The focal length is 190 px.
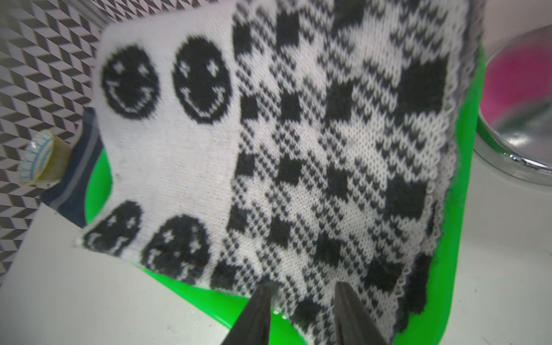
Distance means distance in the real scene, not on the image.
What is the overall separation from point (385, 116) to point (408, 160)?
26 millimetres

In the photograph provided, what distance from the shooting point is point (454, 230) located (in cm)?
11.0

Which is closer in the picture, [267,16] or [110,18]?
[267,16]

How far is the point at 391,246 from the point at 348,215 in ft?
0.092

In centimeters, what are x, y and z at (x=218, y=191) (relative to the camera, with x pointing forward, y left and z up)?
(16.4, 5.3, -1.2)

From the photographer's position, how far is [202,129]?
0.166 meters

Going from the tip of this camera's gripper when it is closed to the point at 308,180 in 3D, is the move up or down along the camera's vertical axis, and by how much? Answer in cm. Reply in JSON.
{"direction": "up", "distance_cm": 4.8}

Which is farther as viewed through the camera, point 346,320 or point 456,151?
point 456,151

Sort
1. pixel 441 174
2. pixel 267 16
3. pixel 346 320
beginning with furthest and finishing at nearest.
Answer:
pixel 267 16 → pixel 441 174 → pixel 346 320

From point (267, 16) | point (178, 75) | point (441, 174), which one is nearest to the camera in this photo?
point (441, 174)

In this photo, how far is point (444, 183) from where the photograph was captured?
10.4 cm

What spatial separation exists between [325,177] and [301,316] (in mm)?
86

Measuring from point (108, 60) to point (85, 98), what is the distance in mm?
535

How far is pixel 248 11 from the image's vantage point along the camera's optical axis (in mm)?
134

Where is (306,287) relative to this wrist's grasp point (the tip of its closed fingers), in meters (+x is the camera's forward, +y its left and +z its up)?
(0.036, -0.013, -0.019)

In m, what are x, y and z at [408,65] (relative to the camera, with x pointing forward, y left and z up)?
(0.102, -0.068, 0.054)

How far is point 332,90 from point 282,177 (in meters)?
0.064

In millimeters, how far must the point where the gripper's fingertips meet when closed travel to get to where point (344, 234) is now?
51

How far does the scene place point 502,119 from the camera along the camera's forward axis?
186mm

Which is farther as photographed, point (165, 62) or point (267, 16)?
point (165, 62)

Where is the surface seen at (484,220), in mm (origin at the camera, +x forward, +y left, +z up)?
(184, -195, -40)

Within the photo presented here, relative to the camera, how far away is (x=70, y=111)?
52.2 cm

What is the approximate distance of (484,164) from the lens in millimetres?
196

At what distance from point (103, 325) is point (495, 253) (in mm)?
507

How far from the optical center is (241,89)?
0.490 feet

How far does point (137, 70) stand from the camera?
175mm

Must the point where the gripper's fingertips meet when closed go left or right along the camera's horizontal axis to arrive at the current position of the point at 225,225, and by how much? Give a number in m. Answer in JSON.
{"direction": "left", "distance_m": 0.050}
